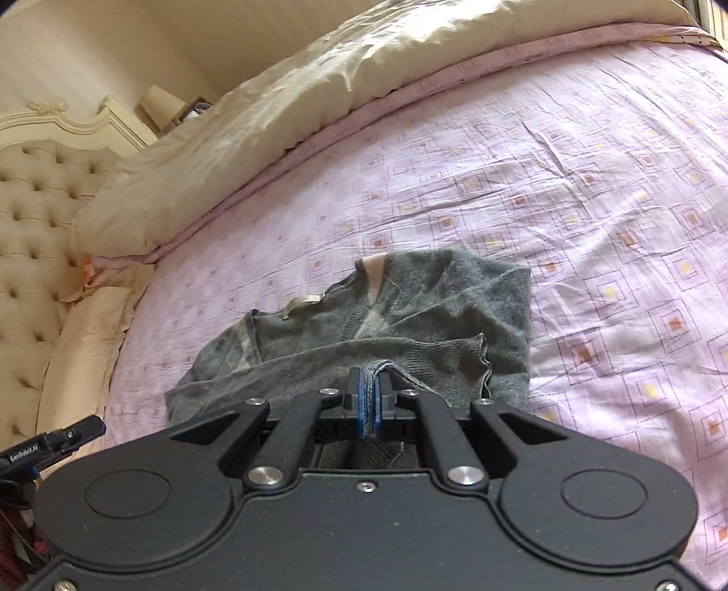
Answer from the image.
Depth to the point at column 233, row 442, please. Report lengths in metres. 0.069 m.
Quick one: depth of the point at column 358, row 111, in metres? 0.549 m.
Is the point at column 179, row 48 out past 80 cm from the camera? Yes.
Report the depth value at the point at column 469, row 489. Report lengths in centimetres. 5.3 cm.
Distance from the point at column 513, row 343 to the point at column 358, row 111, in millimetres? 504 mm.
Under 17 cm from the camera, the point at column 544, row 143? No.
